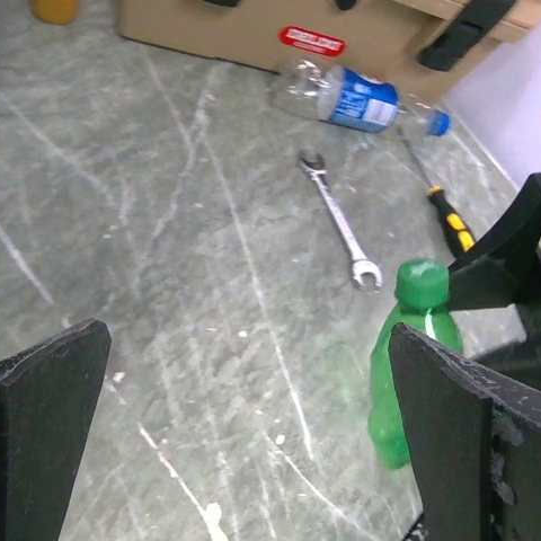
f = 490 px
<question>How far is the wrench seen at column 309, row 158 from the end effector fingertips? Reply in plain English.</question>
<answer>The wrench sits 42 cm from the gripper's fingertips.</answer>
